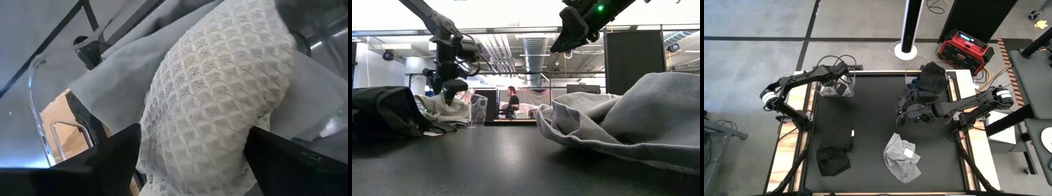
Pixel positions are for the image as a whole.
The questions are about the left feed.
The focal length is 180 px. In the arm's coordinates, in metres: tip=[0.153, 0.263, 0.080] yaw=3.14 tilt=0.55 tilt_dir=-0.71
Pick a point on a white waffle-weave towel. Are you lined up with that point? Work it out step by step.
White waffle-weave towel: pixel (218, 103)
Where the gripper would land: (192, 130)
Offset right in the image ≈ 0.020 m
Offset up in the image ≈ 0.017 m
Image right, in the arm's axes = (cos(yaw), sin(yaw)) = (cos(3.14), sin(3.14)) = (-1.000, 0.002)
Image up, in the arm's axes = (-sin(yaw), cos(yaw)) = (-0.002, -1.000)
Move = offset right × image right + offset up × image up = 0.020 × (-1.000, 0.002) + 0.017 × (-0.002, -1.000) = (-0.020, -0.017) m
Goal = tip + move = (0.153, 0.263) + (-0.020, -0.017) = (0.133, 0.246) m
Distance to move = √((-0.020)² + (-0.017)²) = 0.026 m
Lined up (within 0.02 m)? 0.026 ≥ 0.02, so no
